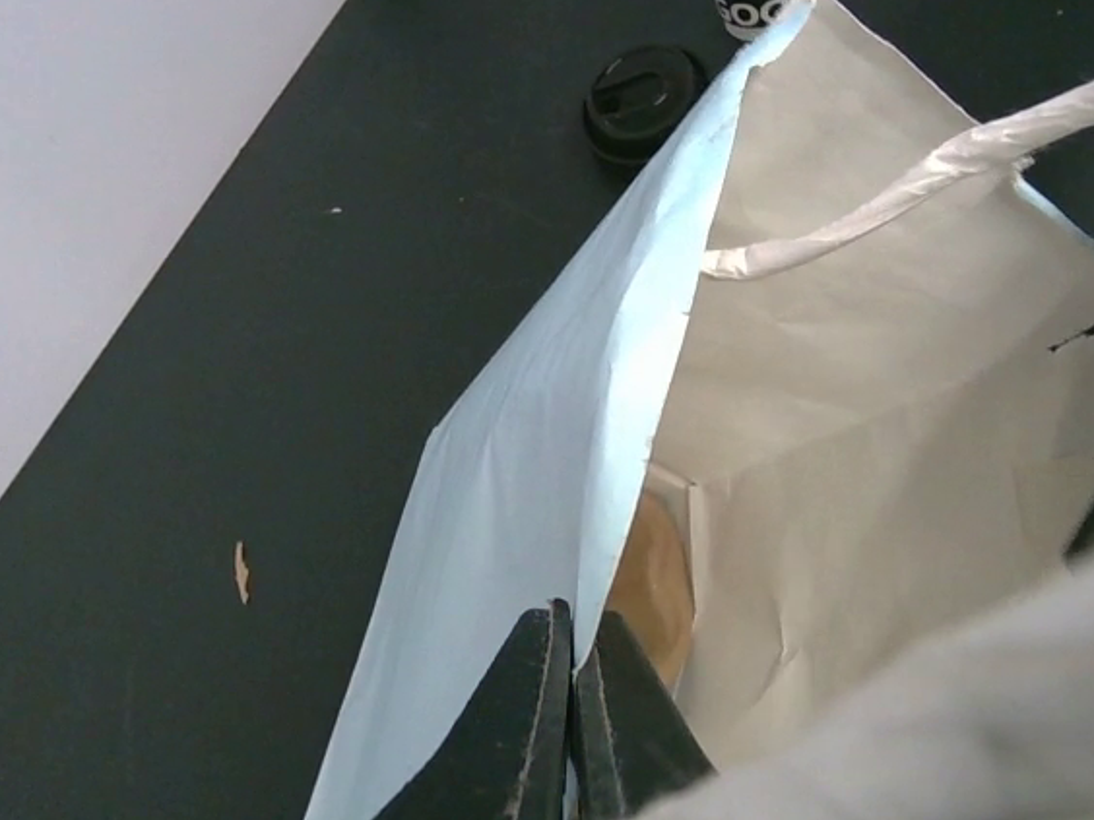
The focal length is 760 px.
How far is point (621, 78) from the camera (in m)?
0.487
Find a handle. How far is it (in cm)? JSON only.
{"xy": [999, 144], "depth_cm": 14.5}
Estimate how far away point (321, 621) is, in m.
0.412
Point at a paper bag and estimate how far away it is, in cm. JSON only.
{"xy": [891, 429], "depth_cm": 25.5}
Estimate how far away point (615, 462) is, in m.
0.095
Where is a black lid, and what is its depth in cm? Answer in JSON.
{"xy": [650, 86], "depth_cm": 47.7}
